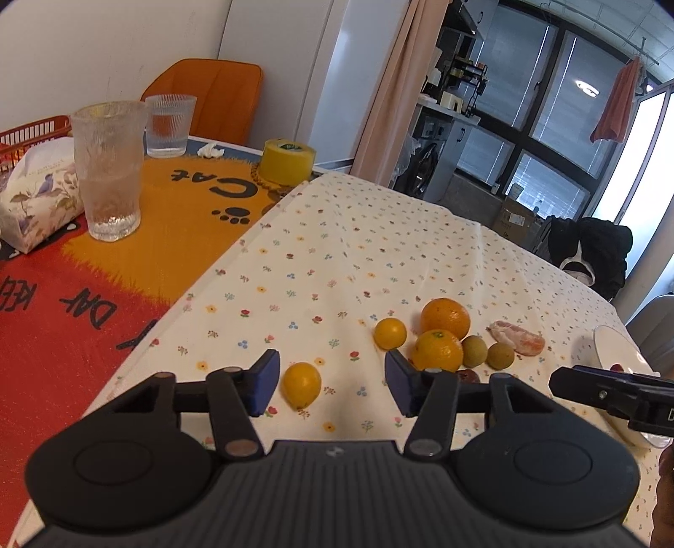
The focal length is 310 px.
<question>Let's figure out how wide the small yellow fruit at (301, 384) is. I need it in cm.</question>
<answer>2.8 cm.</answer>
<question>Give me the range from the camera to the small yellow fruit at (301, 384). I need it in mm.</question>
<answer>180 mm.</answer>
